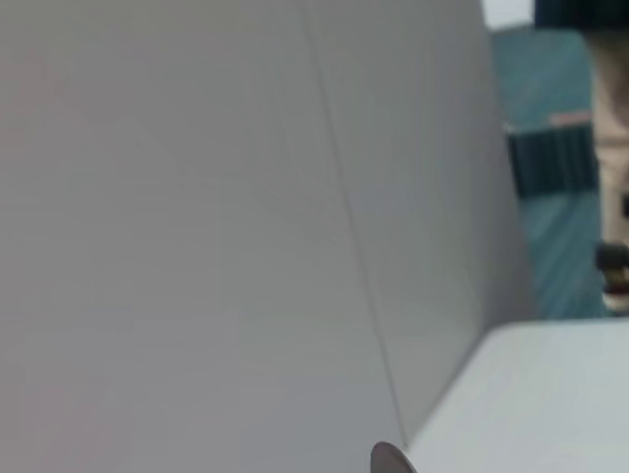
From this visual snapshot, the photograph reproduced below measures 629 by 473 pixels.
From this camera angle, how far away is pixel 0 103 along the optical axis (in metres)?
0.477

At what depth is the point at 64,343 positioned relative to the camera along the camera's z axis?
1.654 feet

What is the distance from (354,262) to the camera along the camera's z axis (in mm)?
807

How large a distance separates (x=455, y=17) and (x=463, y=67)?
51 millimetres

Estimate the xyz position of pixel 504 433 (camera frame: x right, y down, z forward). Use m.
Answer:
(0.135, 0.142, 0.749)

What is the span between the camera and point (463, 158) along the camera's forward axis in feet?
3.432

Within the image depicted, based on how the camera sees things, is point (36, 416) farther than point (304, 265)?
No

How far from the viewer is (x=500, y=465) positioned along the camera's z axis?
0.710 metres

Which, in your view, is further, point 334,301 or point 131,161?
point 334,301

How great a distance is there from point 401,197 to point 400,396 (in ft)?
0.576

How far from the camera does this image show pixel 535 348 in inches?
33.94

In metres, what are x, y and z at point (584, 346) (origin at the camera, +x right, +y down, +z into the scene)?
(0.215, 0.089, 0.845)

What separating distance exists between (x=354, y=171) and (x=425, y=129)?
0.169 meters

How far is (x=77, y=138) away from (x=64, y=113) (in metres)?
0.015

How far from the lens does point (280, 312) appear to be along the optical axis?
27.66 inches

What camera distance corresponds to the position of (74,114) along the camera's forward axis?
52.4 centimetres

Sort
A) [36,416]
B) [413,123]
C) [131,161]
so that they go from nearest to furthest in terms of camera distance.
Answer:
[36,416] < [131,161] < [413,123]

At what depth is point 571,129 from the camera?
2.689 metres

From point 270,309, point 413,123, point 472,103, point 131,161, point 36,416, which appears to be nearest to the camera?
point 36,416

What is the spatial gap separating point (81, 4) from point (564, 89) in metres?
2.594

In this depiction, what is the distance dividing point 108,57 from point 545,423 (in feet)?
1.341

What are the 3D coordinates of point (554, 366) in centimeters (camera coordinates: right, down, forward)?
(18.7, 10.2, 82.3)

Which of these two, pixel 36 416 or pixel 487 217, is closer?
pixel 36 416
